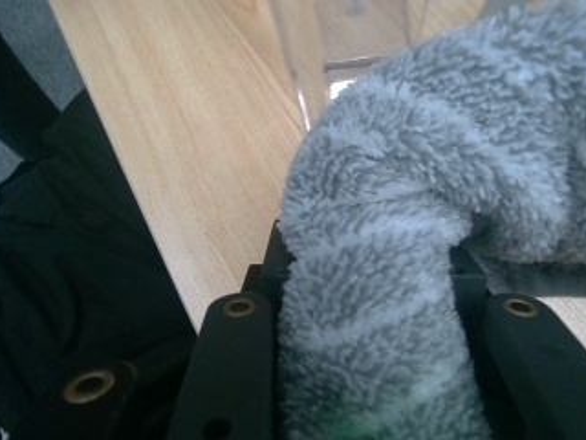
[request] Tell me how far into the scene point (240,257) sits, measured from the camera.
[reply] 177 mm
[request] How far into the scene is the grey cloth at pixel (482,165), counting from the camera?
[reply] 75 mm
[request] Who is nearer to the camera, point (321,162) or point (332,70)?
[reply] point (321,162)
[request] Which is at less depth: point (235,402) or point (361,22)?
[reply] point (235,402)
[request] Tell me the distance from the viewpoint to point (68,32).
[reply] 233 mm
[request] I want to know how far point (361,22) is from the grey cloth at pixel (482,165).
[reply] 154 mm
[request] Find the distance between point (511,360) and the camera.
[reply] 58 mm
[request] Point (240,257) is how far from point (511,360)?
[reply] 131 mm
